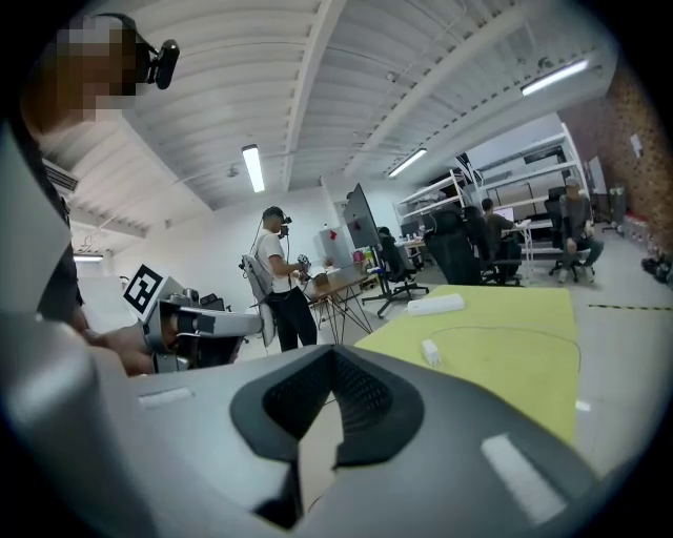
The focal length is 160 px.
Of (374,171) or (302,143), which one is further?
(374,171)

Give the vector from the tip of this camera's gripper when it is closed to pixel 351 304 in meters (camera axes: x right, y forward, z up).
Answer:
(0.316, 2.779, -0.614)

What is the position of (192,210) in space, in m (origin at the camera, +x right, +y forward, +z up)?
(-2.912, 2.500, 1.184)

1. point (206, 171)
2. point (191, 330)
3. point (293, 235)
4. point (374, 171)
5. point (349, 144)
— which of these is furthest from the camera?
point (374, 171)

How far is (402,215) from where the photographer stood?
4.307 metres

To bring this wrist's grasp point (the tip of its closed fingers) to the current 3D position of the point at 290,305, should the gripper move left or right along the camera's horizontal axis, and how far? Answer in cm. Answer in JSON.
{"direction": "left", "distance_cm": 35.2}

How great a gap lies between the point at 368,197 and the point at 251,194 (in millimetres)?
2873

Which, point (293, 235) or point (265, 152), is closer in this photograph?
point (265, 152)

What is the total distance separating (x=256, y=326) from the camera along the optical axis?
0.186m

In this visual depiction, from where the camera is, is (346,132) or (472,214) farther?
(346,132)

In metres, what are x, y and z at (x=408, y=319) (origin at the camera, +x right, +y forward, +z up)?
(0.287, 0.571, -0.202)

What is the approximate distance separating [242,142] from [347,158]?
7.012 feet

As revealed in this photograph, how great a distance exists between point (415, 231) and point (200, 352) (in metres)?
4.103

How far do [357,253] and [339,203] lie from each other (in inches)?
51.70

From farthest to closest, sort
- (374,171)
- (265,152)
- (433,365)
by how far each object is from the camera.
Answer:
1. (374,171)
2. (265,152)
3. (433,365)

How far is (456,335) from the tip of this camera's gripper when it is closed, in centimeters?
48.6

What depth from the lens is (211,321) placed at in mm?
160

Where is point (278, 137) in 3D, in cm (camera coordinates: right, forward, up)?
(-81.6, 182.1, 188.6)

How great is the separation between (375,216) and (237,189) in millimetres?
3309

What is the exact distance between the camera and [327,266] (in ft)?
8.559

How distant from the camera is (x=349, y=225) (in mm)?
2549

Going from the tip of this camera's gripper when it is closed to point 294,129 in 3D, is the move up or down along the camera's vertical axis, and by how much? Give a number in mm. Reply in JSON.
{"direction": "up", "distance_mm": 1798}

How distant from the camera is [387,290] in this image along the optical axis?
233.0 cm

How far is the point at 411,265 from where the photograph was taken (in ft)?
7.050

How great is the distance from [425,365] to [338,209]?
3552 mm

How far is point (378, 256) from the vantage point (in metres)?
2.201

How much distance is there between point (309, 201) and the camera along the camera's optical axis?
3.487 metres
